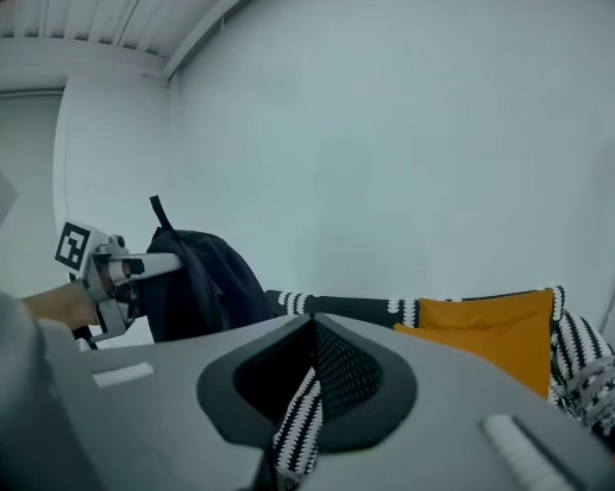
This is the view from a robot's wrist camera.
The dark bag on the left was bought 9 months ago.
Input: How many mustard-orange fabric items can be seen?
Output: There is one mustard-orange fabric item.
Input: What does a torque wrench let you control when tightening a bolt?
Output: It lets you control how much twisting force is applied to the bolt.
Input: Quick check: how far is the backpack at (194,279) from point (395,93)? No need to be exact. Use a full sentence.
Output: distance from the backpack at (194,279) to point (395,93) is roughly 91 cm
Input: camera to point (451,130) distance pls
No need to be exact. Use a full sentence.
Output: In camera coordinates, point (451,130) has a depth of 50 cm.
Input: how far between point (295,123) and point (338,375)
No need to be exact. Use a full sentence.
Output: The segment joining point (295,123) and point (338,375) has a length of 98 cm.
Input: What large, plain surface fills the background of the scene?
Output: A pale, bare wall
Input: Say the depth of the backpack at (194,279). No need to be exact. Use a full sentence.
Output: The backpack at (194,279) appears at a camera distance of 21 cm.
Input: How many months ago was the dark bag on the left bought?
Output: It was bought 9 months ago.
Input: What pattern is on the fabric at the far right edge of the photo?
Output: Black and white zigzag stripes
